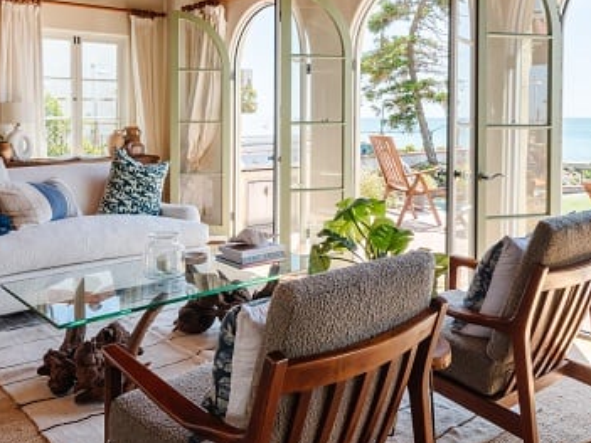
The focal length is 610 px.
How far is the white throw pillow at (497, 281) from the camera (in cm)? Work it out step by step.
Edge pixels: (511, 237), (475, 337)
Real span ≈ 35.6 cm
Apparent span = √((511 − 475)² + (337 − 237)²) = 106 px
Distance = focal length × real span / apparent span = 610 × 35.6 / 106 = 204.9 cm
